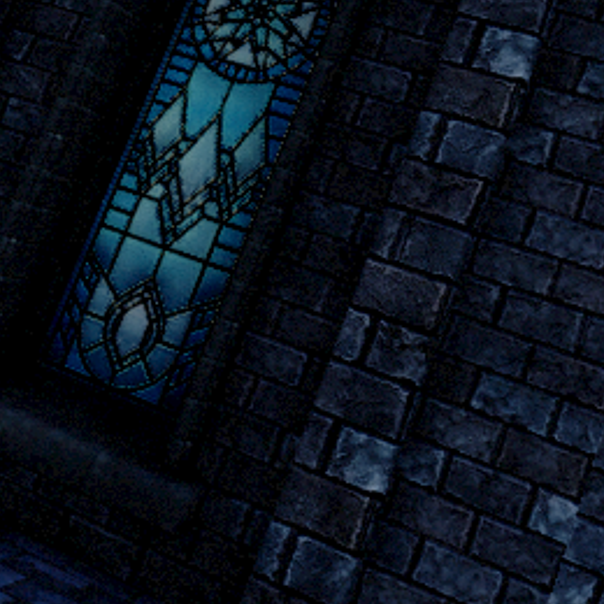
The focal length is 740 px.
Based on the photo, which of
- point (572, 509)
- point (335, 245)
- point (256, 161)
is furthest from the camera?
point (256, 161)

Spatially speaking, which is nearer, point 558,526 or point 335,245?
point 558,526

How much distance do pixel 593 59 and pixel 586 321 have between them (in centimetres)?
121

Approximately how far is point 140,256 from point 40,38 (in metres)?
1.40

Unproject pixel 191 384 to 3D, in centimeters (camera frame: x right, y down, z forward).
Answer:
(-50, 38, 380)

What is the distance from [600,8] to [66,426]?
3.30 metres

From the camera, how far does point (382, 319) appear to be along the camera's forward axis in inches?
131

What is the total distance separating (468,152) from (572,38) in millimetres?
740

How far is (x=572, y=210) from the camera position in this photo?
314 cm

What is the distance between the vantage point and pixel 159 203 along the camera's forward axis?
14.3 ft

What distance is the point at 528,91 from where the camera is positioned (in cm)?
325

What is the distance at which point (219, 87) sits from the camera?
169 inches

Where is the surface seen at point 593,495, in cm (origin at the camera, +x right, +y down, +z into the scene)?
(122, 80, 300)

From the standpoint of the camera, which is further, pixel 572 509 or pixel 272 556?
pixel 272 556

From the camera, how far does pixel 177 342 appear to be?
421 cm

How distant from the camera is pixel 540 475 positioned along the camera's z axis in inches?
122

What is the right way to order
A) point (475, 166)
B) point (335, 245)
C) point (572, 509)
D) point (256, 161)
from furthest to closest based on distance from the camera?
point (256, 161) > point (335, 245) > point (475, 166) > point (572, 509)

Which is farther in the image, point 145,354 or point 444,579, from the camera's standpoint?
point 145,354

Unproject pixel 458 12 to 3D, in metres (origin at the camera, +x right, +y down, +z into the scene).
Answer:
(0.75, -1.38, 3.34)

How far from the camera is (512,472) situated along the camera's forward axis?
123 inches

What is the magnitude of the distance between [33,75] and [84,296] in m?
1.29

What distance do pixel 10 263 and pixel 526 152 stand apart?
2.78m

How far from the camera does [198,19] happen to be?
4.40 m
